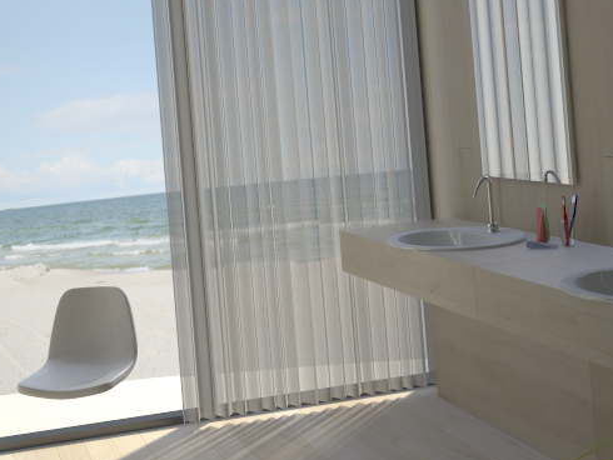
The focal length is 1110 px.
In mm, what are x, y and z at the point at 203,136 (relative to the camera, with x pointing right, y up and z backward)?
(-435, 391, -4651)

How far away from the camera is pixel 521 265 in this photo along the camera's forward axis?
3.63 m

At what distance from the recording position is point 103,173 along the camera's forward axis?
1471cm

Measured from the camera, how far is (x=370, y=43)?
4867 mm

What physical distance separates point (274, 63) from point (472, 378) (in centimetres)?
155

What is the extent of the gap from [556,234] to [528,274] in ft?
2.55

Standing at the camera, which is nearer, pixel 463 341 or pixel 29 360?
pixel 463 341

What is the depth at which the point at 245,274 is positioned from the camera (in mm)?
4774

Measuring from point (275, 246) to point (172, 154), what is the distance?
0.62 m

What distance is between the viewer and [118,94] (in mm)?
14636

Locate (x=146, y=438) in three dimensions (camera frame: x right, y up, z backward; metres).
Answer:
(-0.66, -0.86, -4.69)

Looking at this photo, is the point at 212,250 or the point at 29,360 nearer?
the point at 212,250

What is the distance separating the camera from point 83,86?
47.7ft

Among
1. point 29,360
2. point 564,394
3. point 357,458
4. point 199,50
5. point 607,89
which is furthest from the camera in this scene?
point 29,360

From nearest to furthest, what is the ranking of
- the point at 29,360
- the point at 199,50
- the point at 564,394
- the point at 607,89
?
the point at 607,89, the point at 564,394, the point at 199,50, the point at 29,360

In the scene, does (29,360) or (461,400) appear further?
(29,360)

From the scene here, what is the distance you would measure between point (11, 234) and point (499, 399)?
36.3 feet

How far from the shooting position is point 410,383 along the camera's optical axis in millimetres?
5061

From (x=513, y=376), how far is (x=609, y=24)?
4.65 ft

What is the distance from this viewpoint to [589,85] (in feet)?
12.7

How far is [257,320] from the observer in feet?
15.9

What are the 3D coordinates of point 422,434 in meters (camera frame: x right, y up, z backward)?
(0.45, -0.79, -4.53)

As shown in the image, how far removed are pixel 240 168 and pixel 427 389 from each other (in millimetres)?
1347
